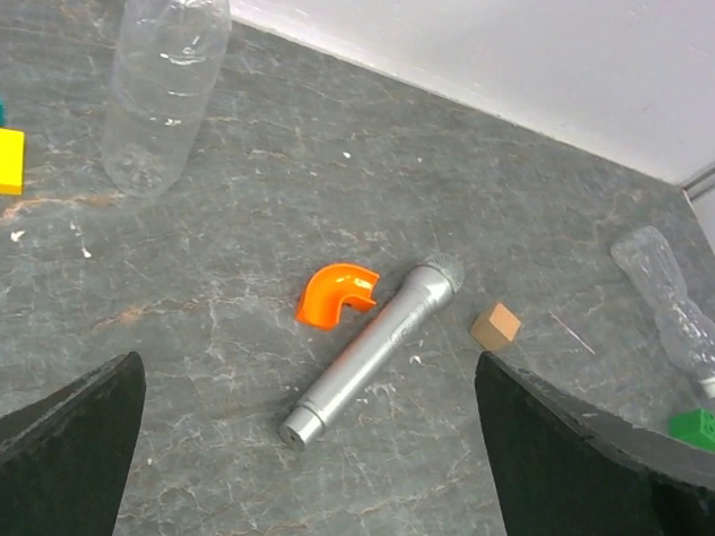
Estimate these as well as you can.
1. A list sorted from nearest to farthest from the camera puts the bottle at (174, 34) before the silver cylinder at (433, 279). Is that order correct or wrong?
Correct
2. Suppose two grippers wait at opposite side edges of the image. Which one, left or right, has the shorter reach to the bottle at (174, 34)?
Left
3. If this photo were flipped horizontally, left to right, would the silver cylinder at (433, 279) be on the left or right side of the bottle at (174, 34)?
Left
